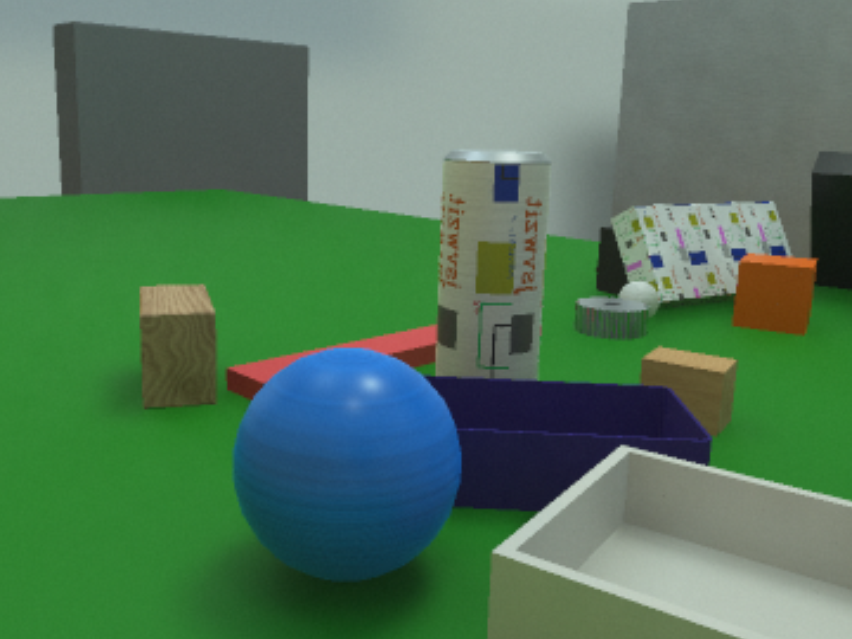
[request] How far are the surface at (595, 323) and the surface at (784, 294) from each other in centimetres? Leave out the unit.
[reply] 15.2
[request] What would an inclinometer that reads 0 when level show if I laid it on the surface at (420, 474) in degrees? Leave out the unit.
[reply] 77
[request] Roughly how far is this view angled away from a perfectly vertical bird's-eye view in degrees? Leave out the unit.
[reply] 77
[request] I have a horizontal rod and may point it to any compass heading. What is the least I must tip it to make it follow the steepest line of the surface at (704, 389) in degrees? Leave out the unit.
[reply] 90
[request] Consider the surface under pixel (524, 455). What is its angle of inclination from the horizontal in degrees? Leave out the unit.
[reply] 90
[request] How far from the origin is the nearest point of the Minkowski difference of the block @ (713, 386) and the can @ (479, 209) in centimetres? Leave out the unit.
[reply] 5.2
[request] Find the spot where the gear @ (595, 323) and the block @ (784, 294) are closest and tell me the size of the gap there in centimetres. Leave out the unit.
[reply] 7.9
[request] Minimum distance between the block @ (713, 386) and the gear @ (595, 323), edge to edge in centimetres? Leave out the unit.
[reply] 14.2
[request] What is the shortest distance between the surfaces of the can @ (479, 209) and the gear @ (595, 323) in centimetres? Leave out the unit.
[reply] 16.2
